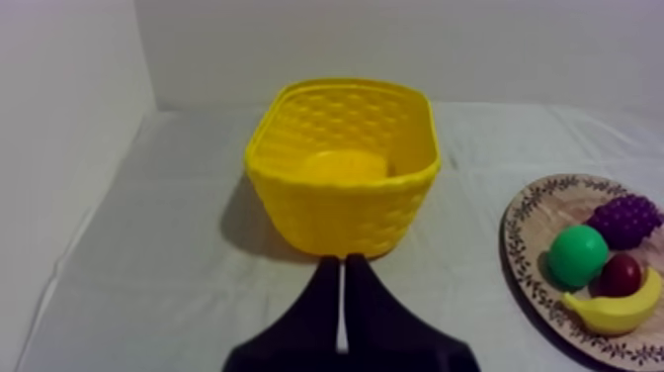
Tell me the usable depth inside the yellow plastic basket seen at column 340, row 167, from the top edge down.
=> 11.2 cm
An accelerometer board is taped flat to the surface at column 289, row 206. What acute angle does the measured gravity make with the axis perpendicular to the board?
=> 82°
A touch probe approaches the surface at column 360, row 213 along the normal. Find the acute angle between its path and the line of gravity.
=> 84°
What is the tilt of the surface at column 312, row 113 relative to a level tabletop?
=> 83°
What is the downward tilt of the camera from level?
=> 39°
